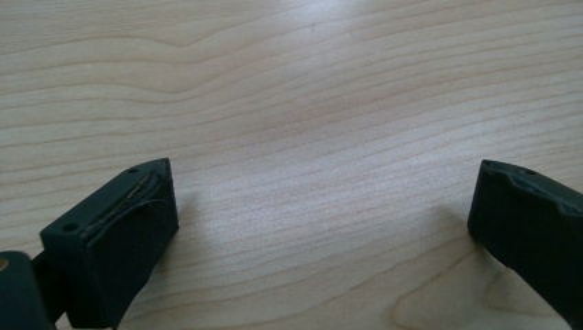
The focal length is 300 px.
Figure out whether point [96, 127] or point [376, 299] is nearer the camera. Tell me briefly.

Point [376, 299], I think.

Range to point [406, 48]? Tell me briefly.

About 127 mm.

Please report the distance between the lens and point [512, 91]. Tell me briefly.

About 118 mm.

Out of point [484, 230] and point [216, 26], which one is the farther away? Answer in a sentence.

My answer is point [216, 26].

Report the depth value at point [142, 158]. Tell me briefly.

107 mm.

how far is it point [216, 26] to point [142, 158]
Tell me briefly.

roughly 68 mm

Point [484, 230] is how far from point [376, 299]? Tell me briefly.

~36 mm

